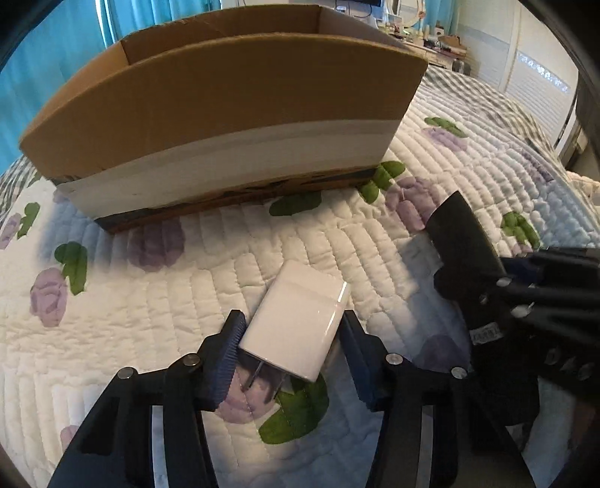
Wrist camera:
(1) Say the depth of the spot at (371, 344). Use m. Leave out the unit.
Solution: 0.09
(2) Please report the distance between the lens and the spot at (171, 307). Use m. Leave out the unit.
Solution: 0.12
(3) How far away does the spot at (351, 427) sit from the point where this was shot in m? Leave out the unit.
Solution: 0.09
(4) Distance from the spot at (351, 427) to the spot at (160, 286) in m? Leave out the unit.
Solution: 0.13
